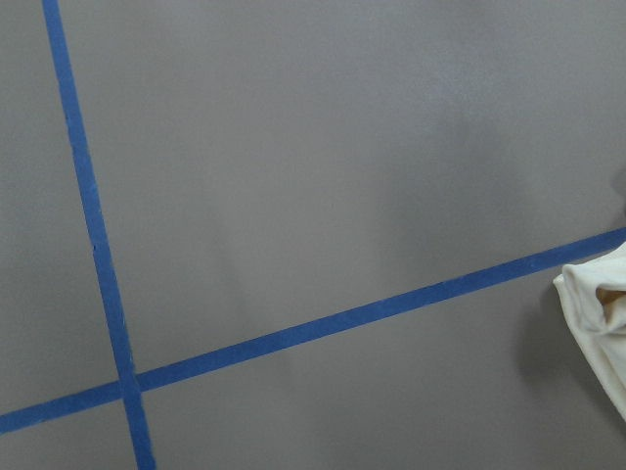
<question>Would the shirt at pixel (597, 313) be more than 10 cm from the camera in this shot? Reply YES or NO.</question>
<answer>YES.</answer>
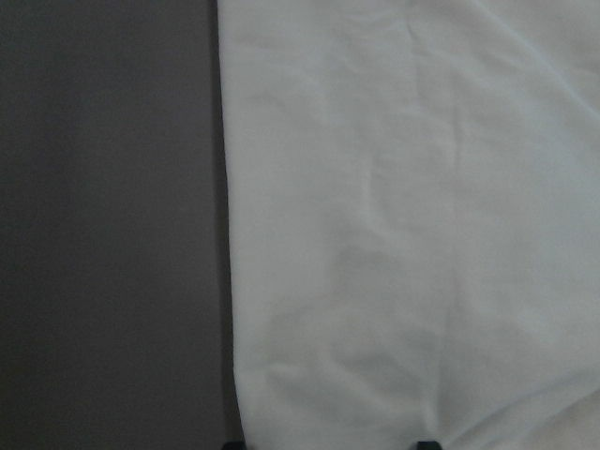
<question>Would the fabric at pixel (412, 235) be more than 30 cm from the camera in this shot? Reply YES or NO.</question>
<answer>NO.</answer>
